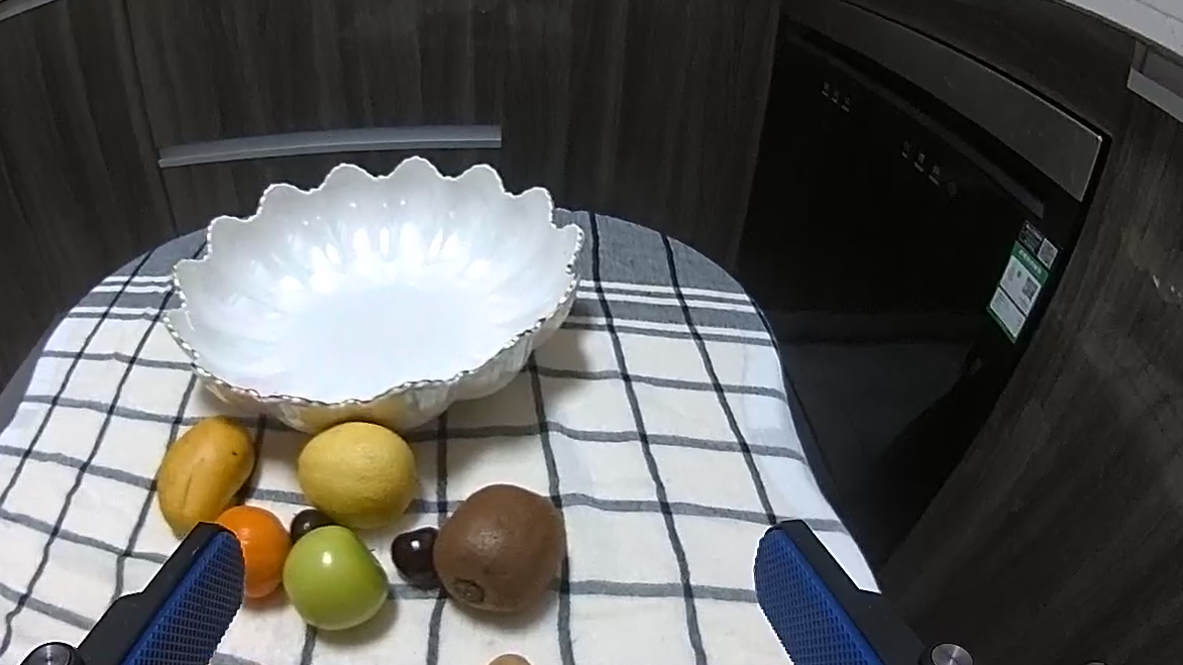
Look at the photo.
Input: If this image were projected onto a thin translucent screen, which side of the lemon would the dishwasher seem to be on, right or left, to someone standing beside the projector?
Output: right
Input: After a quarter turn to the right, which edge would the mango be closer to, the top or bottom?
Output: top
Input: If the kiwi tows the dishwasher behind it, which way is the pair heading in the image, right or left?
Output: left
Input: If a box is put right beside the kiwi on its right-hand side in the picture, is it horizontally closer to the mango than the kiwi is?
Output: no
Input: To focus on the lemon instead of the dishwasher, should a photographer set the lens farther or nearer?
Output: nearer
